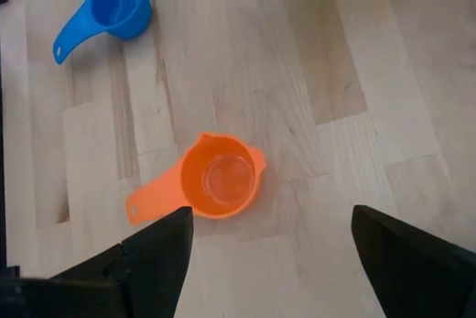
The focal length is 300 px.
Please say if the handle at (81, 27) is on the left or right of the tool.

left

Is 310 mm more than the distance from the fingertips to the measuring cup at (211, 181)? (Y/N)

Y

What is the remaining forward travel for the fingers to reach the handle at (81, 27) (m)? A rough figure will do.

0.26

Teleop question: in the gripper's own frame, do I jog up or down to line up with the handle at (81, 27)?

up

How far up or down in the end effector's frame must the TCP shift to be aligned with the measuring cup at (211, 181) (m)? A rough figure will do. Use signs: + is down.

0.06

